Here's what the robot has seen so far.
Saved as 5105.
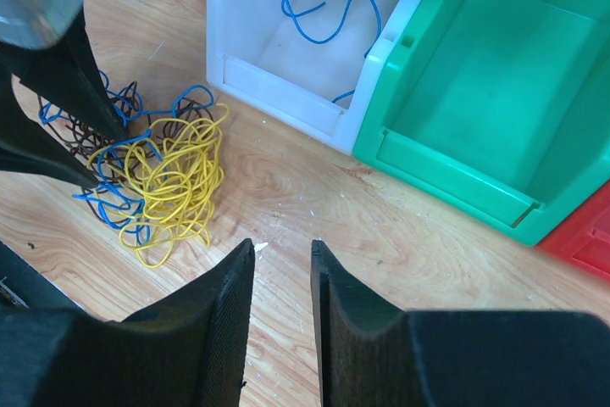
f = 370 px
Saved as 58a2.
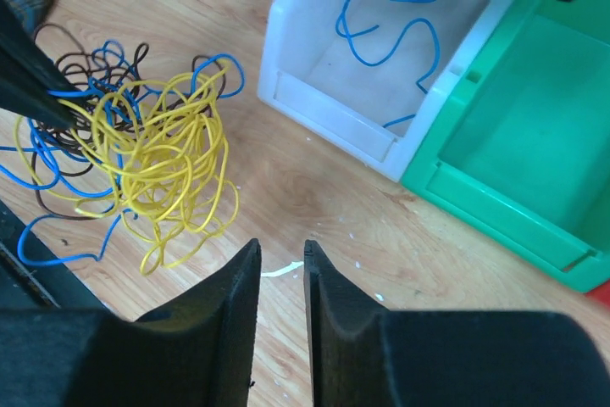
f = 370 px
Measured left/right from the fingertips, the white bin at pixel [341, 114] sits 3.3 cm right.
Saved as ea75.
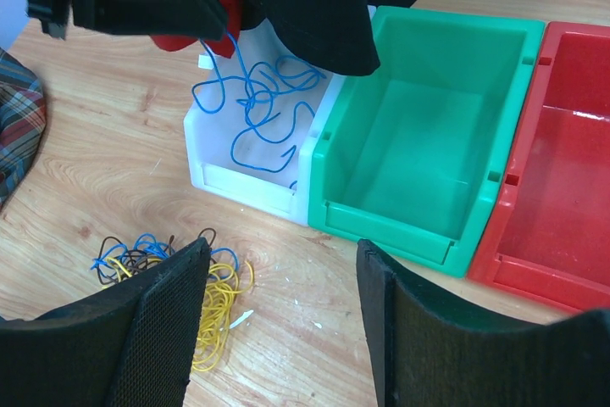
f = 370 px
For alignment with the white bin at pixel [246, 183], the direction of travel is left.
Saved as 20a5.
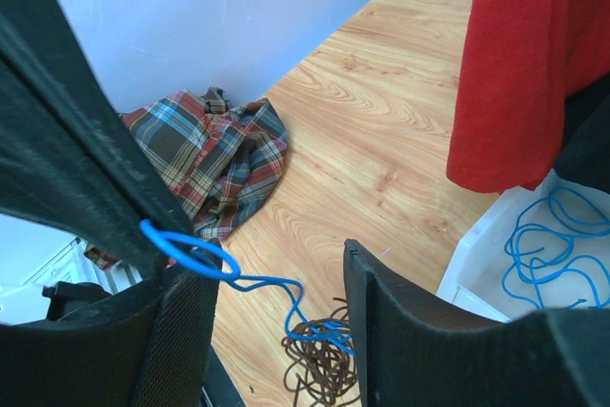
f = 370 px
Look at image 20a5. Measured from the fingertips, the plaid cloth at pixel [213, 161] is 35.2 cm away.
